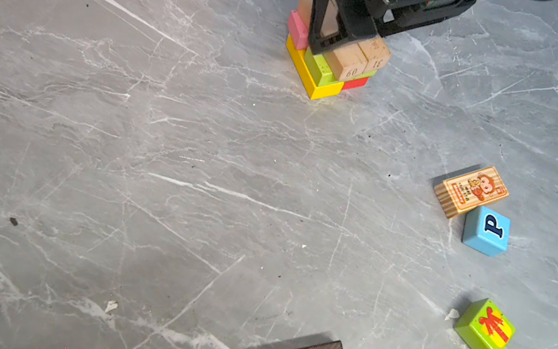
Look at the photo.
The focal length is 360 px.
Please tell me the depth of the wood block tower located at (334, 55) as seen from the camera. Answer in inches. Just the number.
12.0
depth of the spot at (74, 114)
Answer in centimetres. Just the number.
28.2
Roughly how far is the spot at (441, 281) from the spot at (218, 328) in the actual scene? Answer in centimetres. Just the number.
17.8
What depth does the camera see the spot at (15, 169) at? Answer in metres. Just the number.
0.255
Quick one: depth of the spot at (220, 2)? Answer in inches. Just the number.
14.3
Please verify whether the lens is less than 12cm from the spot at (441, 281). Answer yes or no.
No.
